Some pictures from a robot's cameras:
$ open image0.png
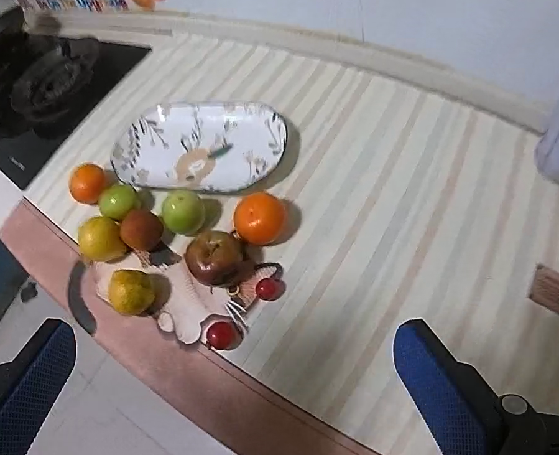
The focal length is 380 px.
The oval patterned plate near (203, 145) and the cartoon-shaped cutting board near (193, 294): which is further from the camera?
the oval patterned plate

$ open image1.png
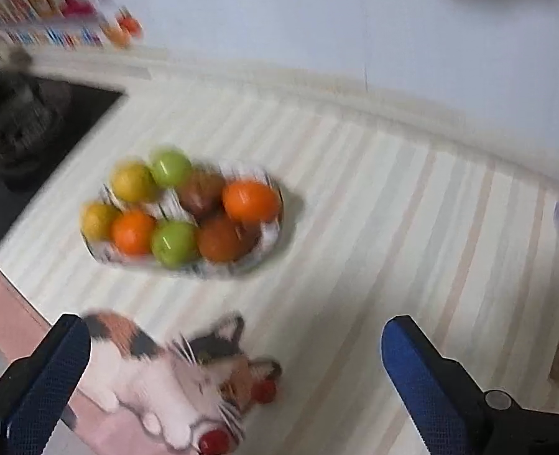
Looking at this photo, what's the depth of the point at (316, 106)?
22.4 inches

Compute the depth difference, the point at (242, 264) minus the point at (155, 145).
-6.2 inches

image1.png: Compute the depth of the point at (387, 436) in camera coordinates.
13.1 inches

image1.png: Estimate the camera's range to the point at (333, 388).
14.5 inches

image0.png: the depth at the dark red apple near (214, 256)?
17.4 inches

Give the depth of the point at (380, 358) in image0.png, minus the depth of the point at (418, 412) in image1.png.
12.3 inches

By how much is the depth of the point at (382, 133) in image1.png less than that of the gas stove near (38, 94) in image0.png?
8.1 inches

